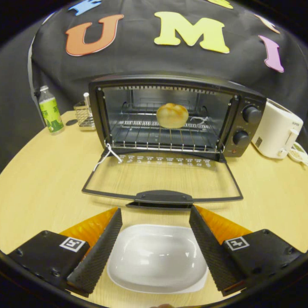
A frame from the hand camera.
[request] Does the round golden bun @ (x=172, y=115) measure less than 3 cm from side to side?
Options: No | Yes
[reply] No
[request] What's the camera depth reading for the round golden bun @ (x=172, y=115)?
Options: 26.8 cm | 12.3 cm
[reply] 26.8 cm
[request] which is deeper the empty white dish @ (x=156, y=259) or the black toaster oven @ (x=241, y=124)
Options: the black toaster oven | the empty white dish
[reply] the black toaster oven
